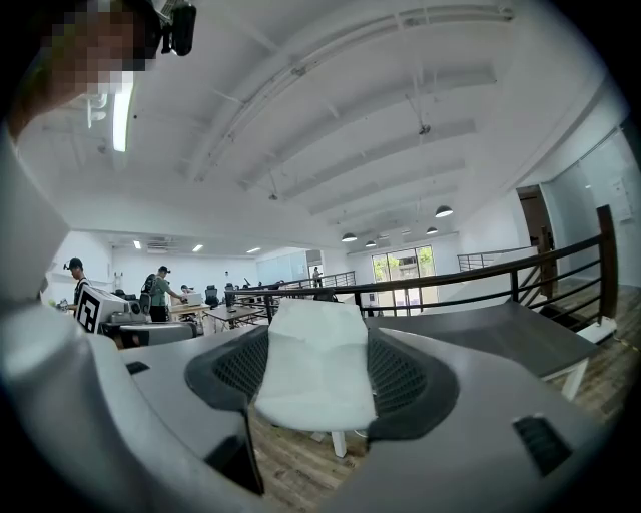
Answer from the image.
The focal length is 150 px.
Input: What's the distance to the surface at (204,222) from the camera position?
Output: 113.3 inches
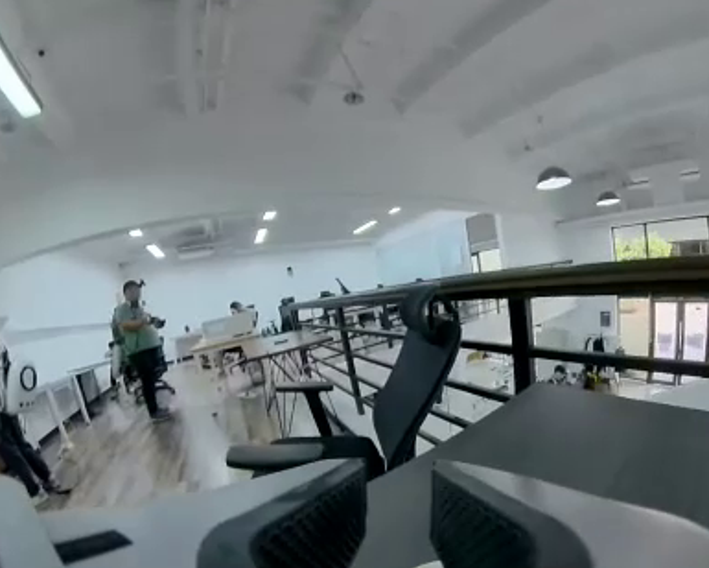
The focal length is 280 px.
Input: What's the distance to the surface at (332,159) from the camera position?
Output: 149.2 inches
